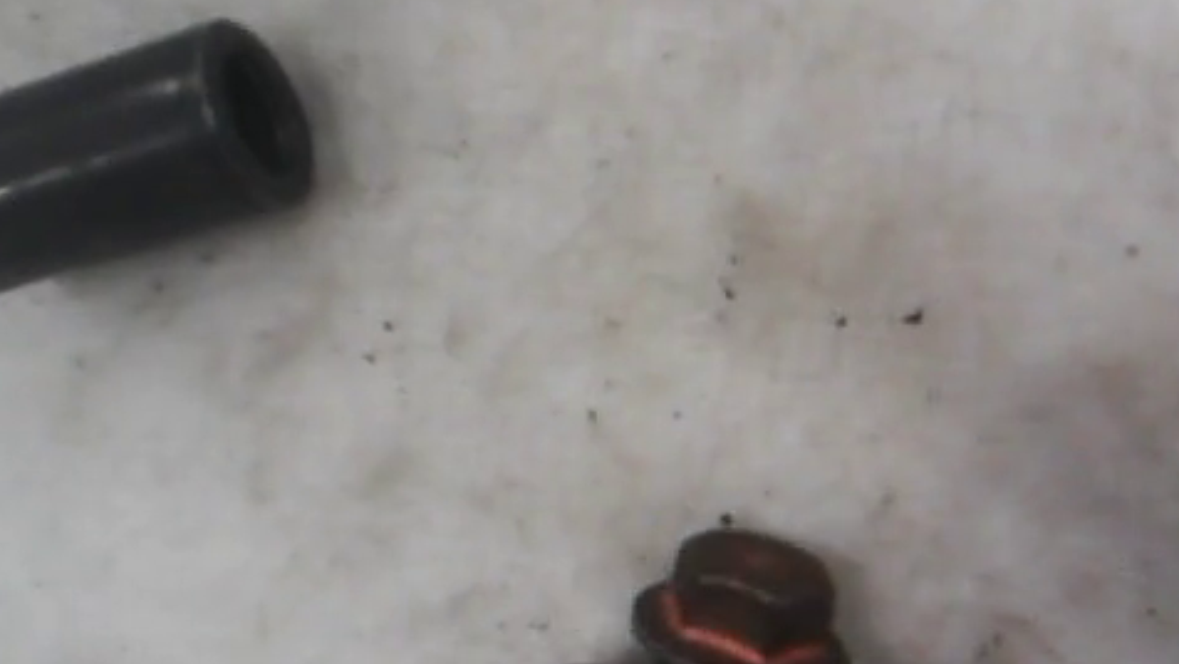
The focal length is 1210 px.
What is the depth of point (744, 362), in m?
0.117
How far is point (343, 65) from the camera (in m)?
0.120
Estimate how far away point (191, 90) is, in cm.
10.7
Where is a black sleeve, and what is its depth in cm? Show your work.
Location: (115, 154)
Opposite edges: (76, 67), (130, 253)
Size in pixels = sqrt((130 - 76)^2 + (253 - 67)^2) = 194 px
Real size ≈ 1.7 cm
Distance from the camera = focal length * real size / size in pixels = 1210 * 1.7 / 194 = 10.6 cm
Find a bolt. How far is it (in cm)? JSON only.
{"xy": [736, 605], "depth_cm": 10.7}
